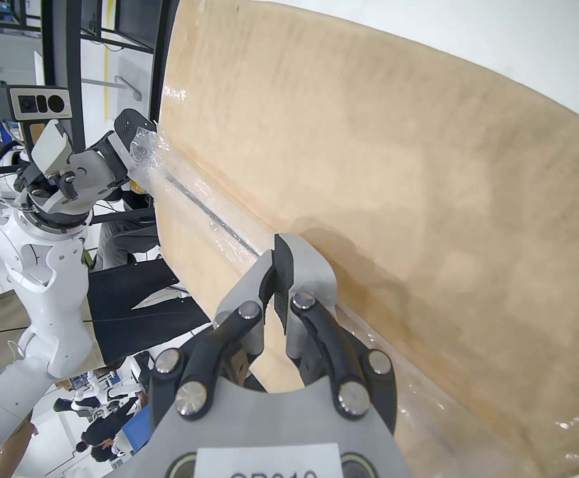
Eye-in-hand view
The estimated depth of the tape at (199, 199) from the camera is 16.9 centimeters.
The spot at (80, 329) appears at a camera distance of 41.6 centimeters.
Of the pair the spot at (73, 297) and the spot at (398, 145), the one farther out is the spot at (73, 297).
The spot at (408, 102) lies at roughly 7.6 centimeters from the camera.
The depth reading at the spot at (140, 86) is 145.2 centimeters.
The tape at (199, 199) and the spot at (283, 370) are 14.5 centimeters apart.
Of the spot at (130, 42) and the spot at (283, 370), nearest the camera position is the spot at (283, 370).
